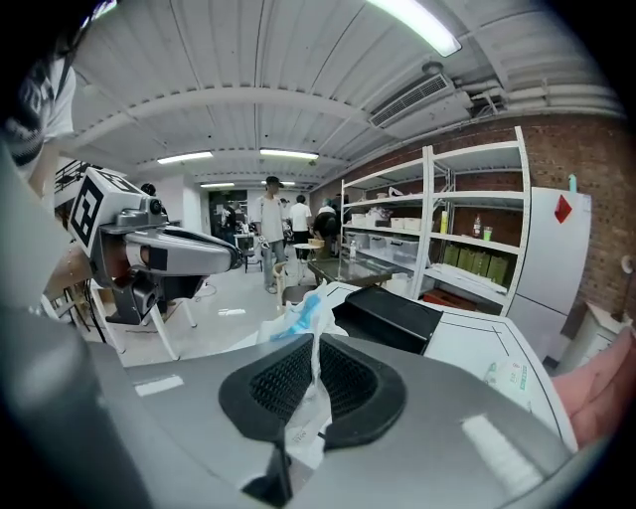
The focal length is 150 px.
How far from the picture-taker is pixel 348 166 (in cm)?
381.5

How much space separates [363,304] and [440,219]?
217.4cm

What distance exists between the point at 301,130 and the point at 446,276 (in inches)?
130.40

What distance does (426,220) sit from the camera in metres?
1.429

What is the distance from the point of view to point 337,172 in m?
4.397

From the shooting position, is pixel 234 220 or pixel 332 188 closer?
pixel 234 220

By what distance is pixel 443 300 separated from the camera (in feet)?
4.718

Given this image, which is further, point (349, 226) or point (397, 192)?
point (349, 226)

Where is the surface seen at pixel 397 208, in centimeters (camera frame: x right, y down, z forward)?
(145.1, -90.8, 248.2)

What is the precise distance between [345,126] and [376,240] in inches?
85.17

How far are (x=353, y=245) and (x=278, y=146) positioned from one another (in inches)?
122.02

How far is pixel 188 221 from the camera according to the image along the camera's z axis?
12.669 feet

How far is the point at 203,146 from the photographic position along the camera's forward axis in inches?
93.85

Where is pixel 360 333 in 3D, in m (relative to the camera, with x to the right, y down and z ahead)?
(0.116, 0.206, 0.375)

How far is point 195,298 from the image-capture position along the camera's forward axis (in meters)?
1.825

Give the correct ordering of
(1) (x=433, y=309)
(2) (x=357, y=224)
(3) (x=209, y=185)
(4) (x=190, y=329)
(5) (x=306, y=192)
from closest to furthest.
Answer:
(1) (x=433, y=309) < (4) (x=190, y=329) < (2) (x=357, y=224) < (3) (x=209, y=185) < (5) (x=306, y=192)

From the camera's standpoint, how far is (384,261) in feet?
7.089

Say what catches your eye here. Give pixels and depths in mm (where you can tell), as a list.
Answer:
- packet [302, 316]
- black box [390, 315]: 340 mm
